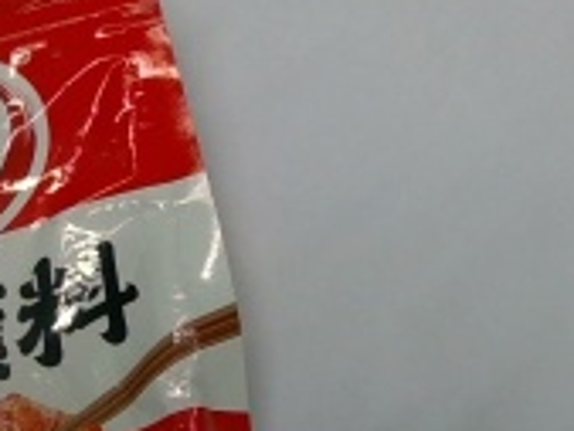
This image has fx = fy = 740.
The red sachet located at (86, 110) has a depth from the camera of 7.4in.
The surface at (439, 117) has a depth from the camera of 8.1in.
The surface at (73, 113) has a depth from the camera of 7.4in.
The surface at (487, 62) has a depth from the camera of 8.6in.
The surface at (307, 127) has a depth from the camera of 8.1in.
